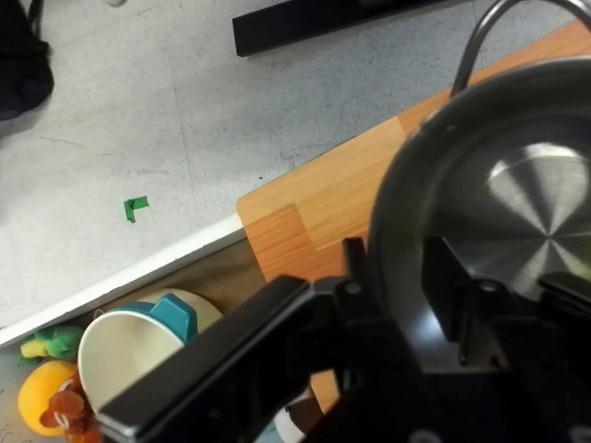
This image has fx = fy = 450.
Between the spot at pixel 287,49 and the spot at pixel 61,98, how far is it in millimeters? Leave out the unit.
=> 626
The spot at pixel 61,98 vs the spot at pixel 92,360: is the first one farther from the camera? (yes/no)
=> Yes.
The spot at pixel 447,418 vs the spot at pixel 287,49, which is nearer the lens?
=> spot at pixel 447,418
